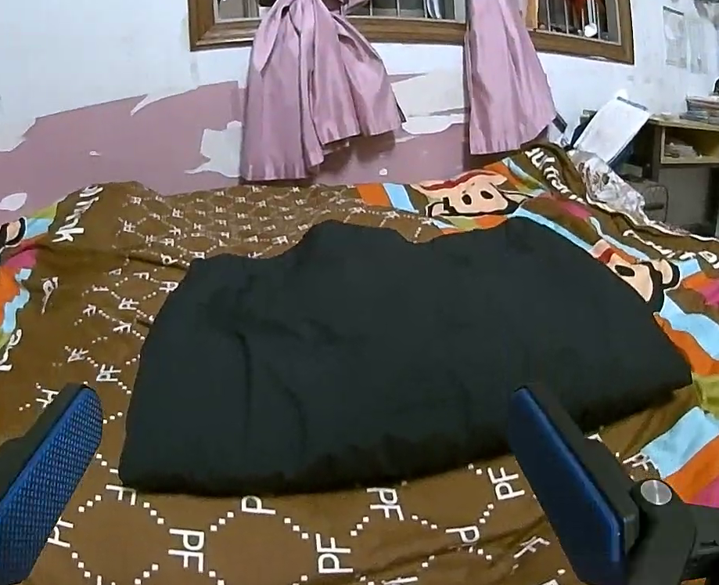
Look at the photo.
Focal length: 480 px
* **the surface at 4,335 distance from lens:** 0.62 m.
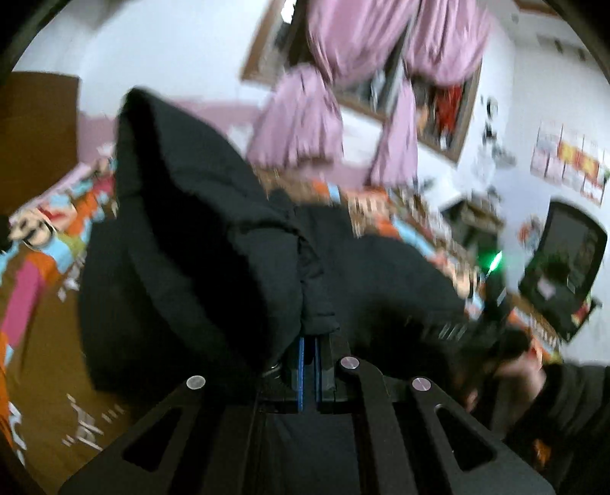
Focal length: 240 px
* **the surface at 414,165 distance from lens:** 1.39 m.
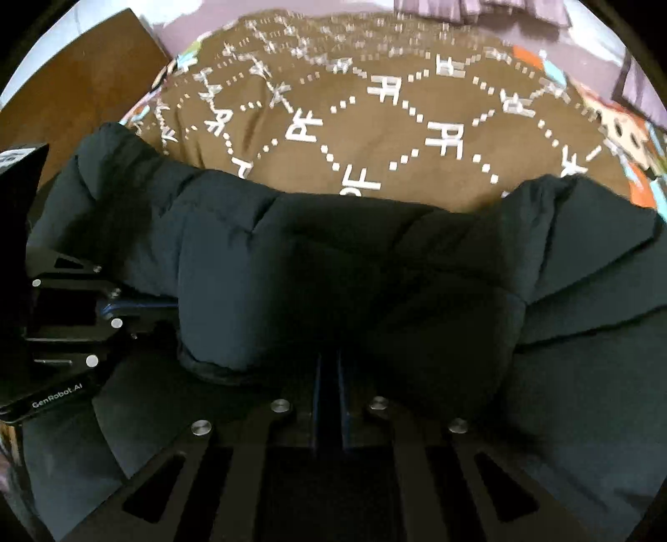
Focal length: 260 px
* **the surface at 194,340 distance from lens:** 0.13 m.
